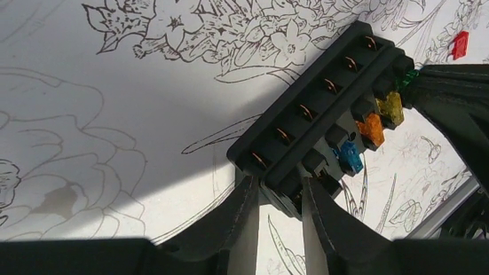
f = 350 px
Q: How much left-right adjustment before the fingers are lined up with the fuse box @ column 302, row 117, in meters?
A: Right: 0.014 m.
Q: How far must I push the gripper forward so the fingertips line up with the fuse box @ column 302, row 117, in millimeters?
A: 27 mm.
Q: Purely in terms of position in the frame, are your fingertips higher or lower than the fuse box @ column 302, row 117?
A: Lower.
